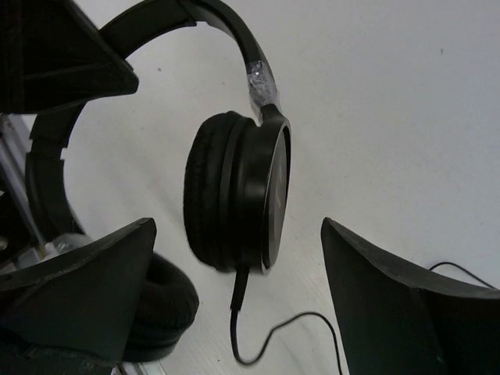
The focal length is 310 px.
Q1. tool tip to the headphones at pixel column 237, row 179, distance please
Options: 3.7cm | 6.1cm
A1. 3.7cm

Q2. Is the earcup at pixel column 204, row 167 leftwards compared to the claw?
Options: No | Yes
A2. Yes

